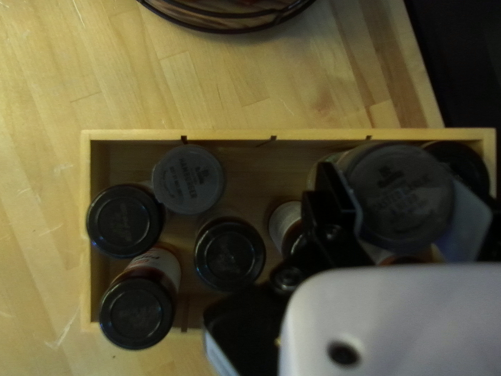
**In top-left-origin pixel coordinates, is the y of the black-lidded spice jar near column 138, row 300 minus the y of the black-capped jar near column 127, row 213 negative or positive?**
Positive

**Is it true that the black-capped jar near column 127, row 213 is anywhere but the right half of the image?**
Yes

**Left or right: which direction should I push the black-lidded spice jar near column 138, row 300 to close its gap with the photo's centre line?**
Right

**Is a small rightward camera yaw a good way to centre the black-lidded spice jar near column 138, row 300?**
No

